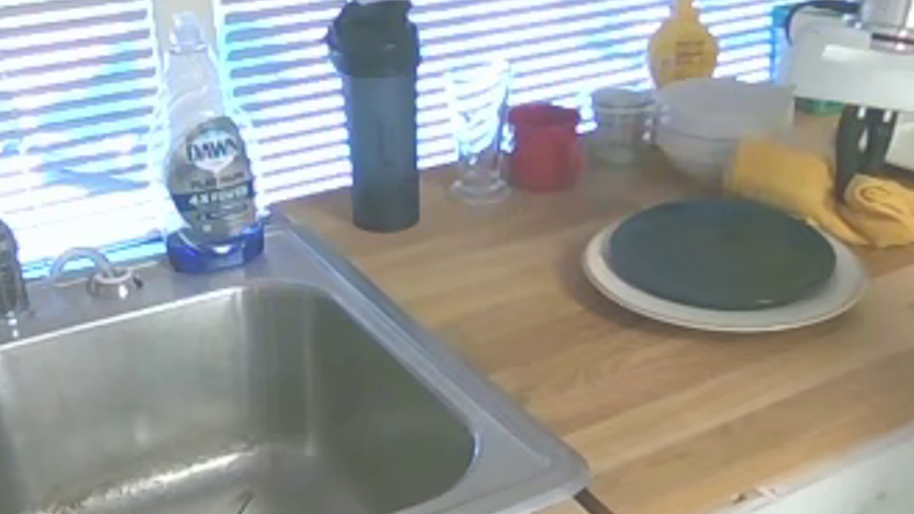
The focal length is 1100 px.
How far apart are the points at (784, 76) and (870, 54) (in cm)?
8.6
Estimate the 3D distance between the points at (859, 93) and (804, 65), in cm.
6.4
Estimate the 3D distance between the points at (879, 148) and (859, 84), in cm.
7.1
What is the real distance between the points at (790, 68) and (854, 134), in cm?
9.9
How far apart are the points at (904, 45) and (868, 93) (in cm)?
5.4
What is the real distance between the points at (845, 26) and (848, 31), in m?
0.006
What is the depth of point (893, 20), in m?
1.033
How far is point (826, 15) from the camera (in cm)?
106.3
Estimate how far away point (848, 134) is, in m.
1.093
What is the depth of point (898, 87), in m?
1.072
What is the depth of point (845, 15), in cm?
106.5
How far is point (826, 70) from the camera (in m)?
1.062
